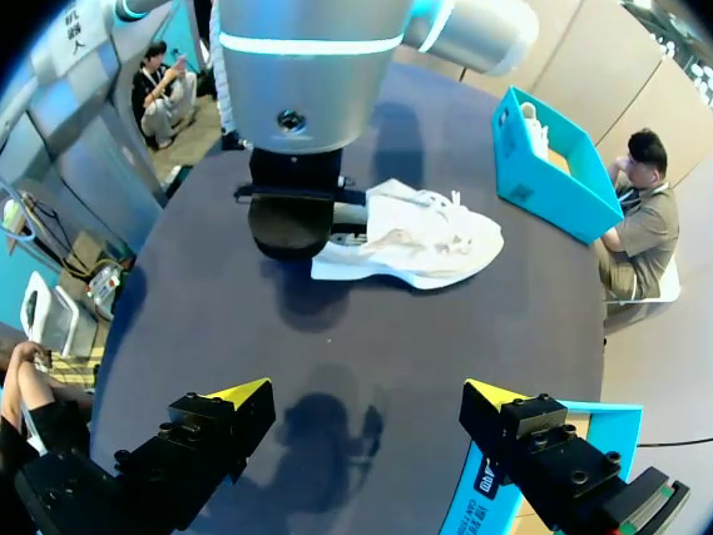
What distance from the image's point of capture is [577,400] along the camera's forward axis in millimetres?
325

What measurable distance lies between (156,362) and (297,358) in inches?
9.52

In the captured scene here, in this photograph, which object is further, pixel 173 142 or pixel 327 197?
pixel 173 142

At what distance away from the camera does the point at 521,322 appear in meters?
0.383

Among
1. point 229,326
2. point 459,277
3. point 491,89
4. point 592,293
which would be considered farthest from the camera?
point 491,89

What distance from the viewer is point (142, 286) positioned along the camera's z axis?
355mm

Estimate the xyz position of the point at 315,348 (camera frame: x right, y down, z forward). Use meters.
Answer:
(-0.057, 0.110, 0.346)

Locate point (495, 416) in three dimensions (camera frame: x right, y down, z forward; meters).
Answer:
(0.051, 0.054, 0.076)

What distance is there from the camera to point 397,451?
11.53 inches

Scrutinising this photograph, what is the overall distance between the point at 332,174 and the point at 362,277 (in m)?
0.195

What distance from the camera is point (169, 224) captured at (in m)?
0.408

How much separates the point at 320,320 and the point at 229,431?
0.294 m

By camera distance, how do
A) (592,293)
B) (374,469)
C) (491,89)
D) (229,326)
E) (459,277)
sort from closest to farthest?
(374,469)
(229,326)
(459,277)
(592,293)
(491,89)

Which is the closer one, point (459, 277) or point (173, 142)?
point (459, 277)

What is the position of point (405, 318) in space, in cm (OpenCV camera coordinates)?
(7.1, 7.4, 37.3)

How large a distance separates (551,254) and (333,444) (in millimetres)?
544

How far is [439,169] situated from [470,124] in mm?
259

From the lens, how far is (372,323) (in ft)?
1.203

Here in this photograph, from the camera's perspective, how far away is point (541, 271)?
16.96 inches

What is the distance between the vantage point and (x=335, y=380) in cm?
33.0

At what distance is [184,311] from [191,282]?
0.158 ft

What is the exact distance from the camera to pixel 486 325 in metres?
0.378

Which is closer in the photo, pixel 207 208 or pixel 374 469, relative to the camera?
pixel 374 469
